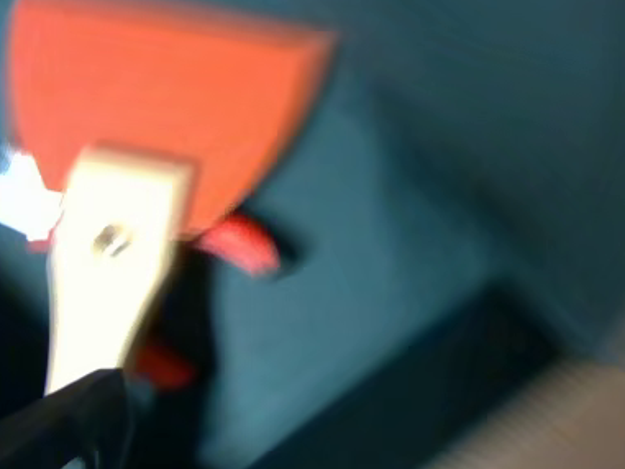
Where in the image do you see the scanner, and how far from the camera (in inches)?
not in frame

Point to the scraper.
(169, 91)

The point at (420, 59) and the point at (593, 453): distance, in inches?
7.1 inches

